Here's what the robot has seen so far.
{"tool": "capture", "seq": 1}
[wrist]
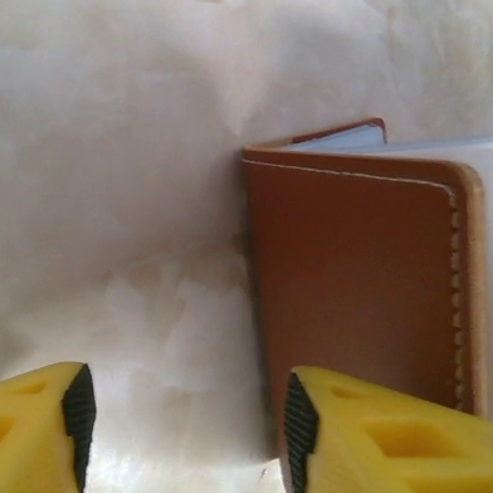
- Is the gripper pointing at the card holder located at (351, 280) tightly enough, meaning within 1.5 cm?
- No
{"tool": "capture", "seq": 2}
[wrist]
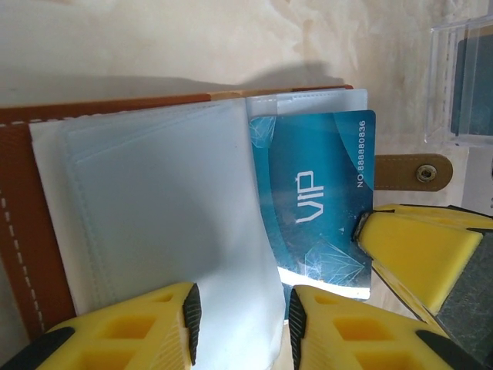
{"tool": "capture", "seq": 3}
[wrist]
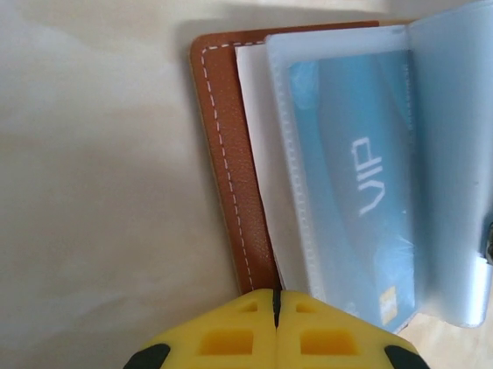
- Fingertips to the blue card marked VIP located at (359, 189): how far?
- 3.9 cm
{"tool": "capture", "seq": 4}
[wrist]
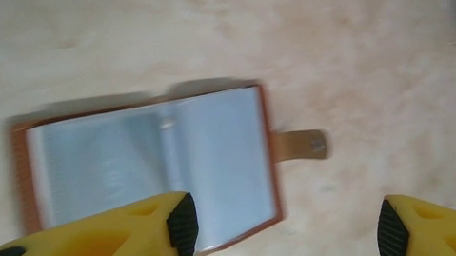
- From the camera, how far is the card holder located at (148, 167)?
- 21.3 cm
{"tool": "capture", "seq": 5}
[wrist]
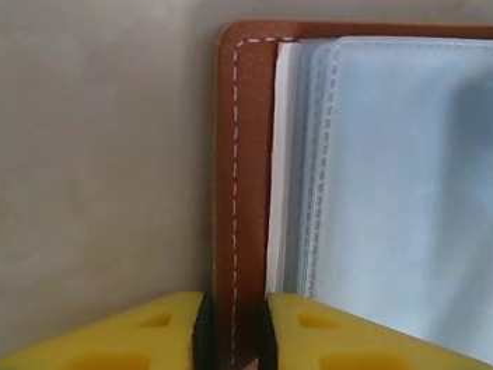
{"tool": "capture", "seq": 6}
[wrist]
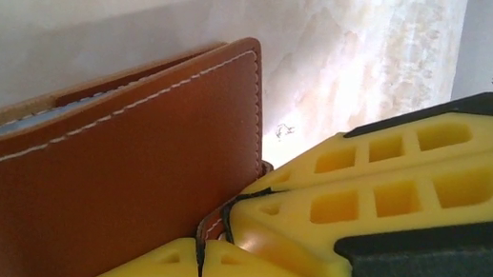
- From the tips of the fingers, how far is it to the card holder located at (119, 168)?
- 3.8 cm
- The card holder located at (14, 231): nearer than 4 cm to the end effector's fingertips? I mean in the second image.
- No
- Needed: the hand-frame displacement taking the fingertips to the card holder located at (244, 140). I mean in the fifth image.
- Right by 0.1 cm; up by 3.0 cm; forward by 0.8 cm
